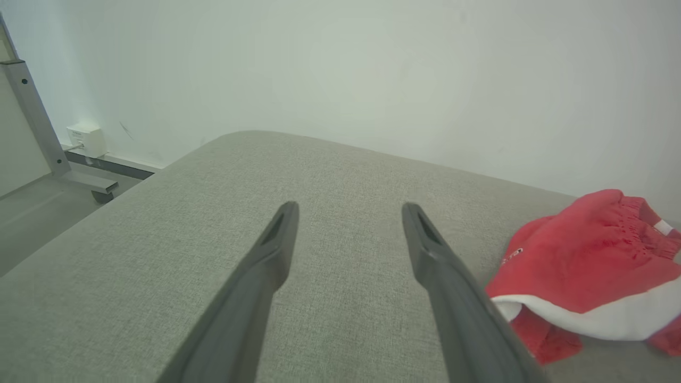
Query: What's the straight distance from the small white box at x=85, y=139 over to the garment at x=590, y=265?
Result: 48.2 inches
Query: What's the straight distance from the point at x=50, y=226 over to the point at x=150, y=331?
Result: 32.2 inches
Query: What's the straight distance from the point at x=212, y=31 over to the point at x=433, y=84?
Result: 20.9 inches
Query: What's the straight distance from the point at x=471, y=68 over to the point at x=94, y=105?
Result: 42.1 inches
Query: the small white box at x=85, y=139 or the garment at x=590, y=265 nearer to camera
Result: the garment
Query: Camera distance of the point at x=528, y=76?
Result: 20.6 inches
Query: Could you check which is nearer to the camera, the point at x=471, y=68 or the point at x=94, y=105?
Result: the point at x=471, y=68
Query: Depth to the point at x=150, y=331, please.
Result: 6.8 inches
